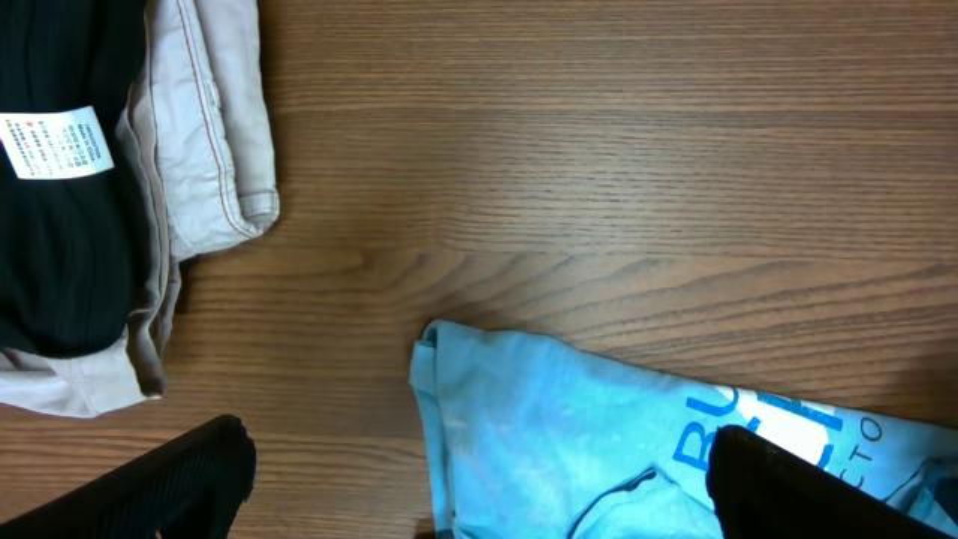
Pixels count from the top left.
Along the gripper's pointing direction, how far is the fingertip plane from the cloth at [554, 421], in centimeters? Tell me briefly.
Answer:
About 15.0 cm, forward only.
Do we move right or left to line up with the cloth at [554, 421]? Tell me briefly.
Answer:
It's right for the cloth at [554, 421].
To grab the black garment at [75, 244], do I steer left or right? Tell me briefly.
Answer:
Left, that's it.
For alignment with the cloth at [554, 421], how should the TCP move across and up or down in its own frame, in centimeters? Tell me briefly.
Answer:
Move the gripper 4.5 cm right and 13.6 cm down.
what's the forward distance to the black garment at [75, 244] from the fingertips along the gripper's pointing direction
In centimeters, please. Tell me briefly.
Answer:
Looks like 12.1 cm.
